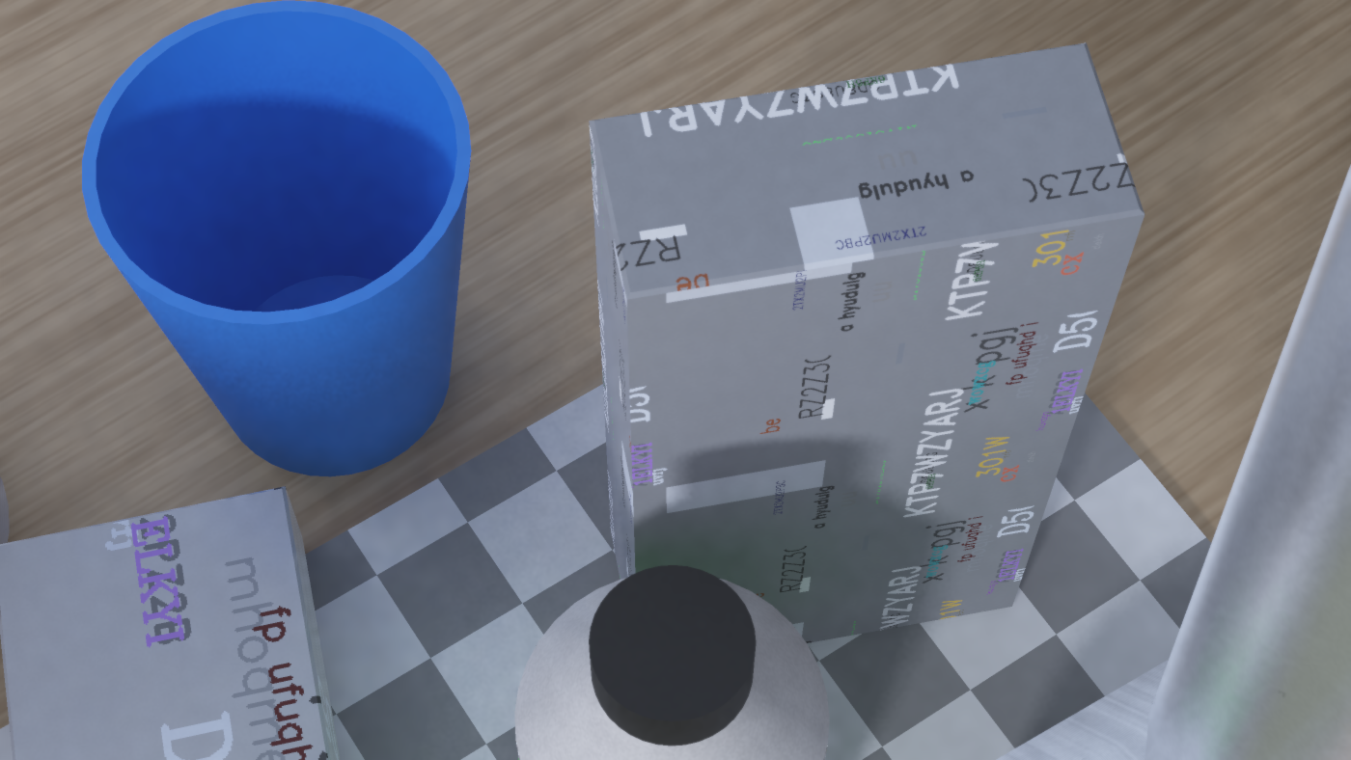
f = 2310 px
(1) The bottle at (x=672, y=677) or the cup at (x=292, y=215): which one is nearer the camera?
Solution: The bottle
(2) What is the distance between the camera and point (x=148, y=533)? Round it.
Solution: 53 centimeters
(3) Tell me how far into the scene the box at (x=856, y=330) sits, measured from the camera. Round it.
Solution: 42 centimeters
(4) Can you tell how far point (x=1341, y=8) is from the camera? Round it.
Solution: 64 centimeters
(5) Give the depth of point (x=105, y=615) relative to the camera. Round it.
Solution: 52 centimeters
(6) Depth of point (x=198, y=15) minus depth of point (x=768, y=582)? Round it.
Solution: 13 centimeters
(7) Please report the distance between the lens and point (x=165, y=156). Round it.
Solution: 53 centimeters
